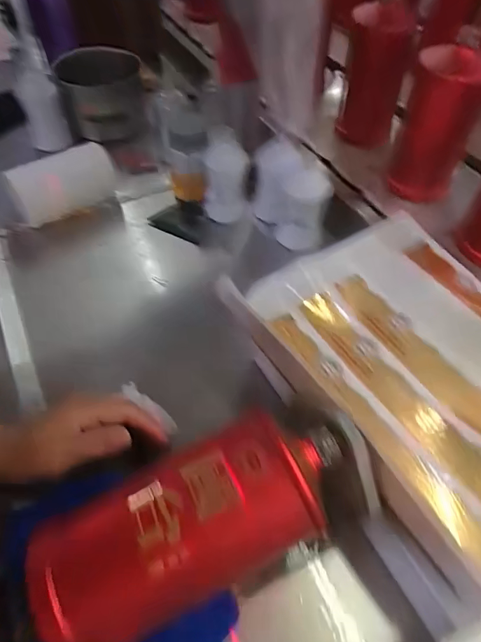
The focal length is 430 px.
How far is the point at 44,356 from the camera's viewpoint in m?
0.601

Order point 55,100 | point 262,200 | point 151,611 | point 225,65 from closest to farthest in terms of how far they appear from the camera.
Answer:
point 151,611 → point 262,200 → point 55,100 → point 225,65

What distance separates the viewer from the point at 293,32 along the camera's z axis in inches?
23.69

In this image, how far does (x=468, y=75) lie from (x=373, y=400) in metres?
0.371

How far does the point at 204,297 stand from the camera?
1.875 feet

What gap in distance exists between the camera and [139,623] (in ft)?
0.788

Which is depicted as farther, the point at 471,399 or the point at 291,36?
the point at 291,36

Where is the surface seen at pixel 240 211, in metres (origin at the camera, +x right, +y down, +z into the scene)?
(0.000, -0.153, 0.598)

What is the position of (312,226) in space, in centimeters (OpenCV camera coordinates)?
(9.0, -11.9, 53.6)

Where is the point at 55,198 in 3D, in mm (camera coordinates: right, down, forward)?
(-300, -198, 687)

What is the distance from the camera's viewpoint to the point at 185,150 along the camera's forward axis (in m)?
0.545

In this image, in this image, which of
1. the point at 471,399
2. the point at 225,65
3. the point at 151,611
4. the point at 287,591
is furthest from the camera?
the point at 225,65

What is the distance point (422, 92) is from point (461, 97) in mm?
50

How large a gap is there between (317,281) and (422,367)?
0.431 ft

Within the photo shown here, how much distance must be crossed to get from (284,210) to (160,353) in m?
0.263

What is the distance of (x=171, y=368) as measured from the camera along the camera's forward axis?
618 millimetres

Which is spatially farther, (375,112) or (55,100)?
(375,112)

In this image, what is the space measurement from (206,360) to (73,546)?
368 millimetres

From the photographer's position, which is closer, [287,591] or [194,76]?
[287,591]

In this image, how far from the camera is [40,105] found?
2.223 feet

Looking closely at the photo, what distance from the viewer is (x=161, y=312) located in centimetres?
58.4

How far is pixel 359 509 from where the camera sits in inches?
11.52

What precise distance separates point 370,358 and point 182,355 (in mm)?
291
